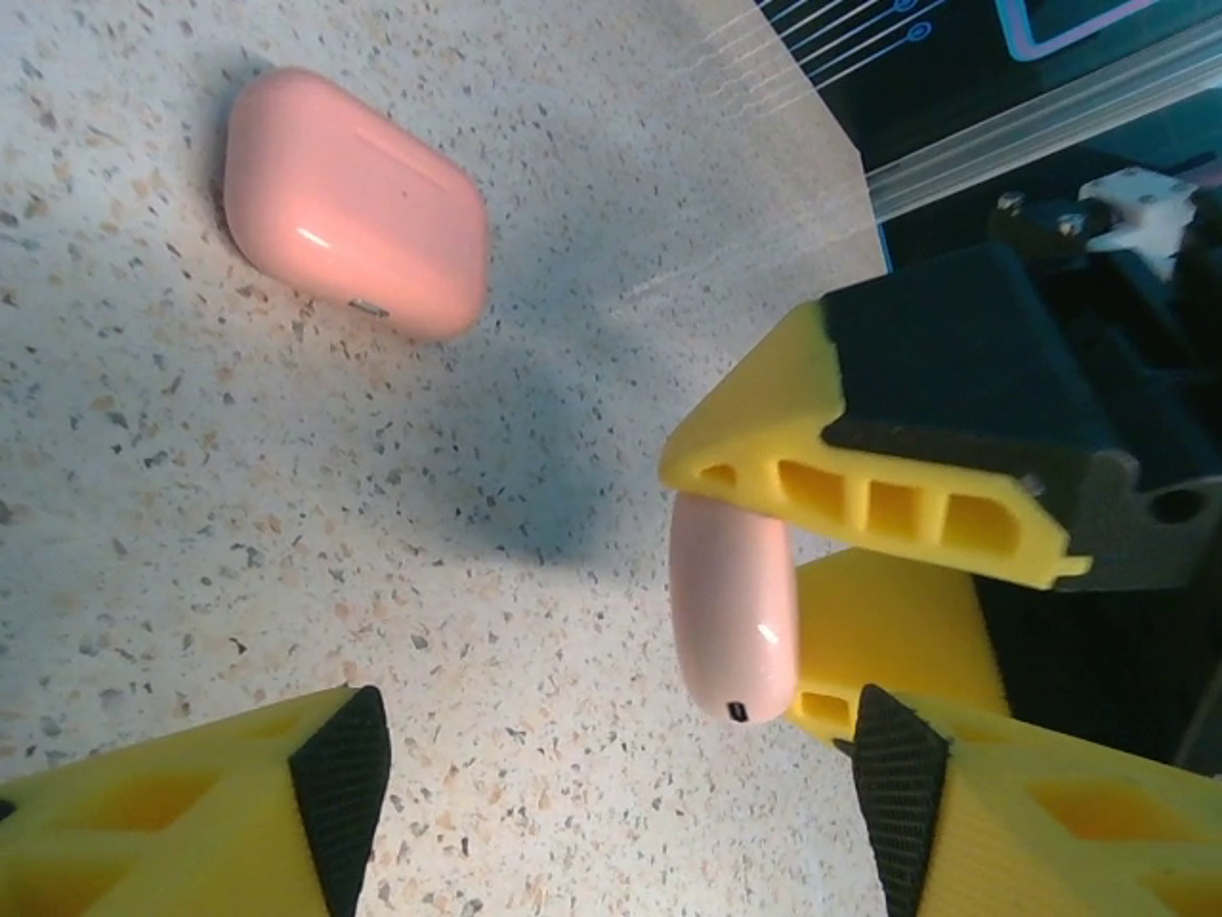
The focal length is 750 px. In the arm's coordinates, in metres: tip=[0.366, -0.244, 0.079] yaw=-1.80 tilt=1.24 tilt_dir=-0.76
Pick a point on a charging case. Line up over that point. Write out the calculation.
Charging case: pixel (354, 226)
Where the gripper would land: (302, 757)
Gap right in the image ~ -0.025 m, after correcting for the viewing angle (in raw pixels, the point is right of the landing spot)
Gap up in the image ~ 0.091 m
Image right, in the arm's axes = (cos(yaw), sin(yaw)) = (cos(-1.80), sin(-1.80)) = (-0.227, -0.974)
Image up, in the arm's axes = (-sin(yaw), cos(yaw)) = (0.974, -0.227)
Move = gap right * image right + gap up * image up = -0.025 * (-0.227, -0.974) + 0.091 * (0.974, -0.227) = (0.094, 0.004) m
Goal = tip + move = (0.366, -0.244) + (0.094, 0.004) = (0.460, -0.240) m
Length of the move = sqrt(0.094**2 + 0.004**2) = 0.094 m
Lined up to begin with (within 0.02 m)? 0.094 >= 0.02, so no
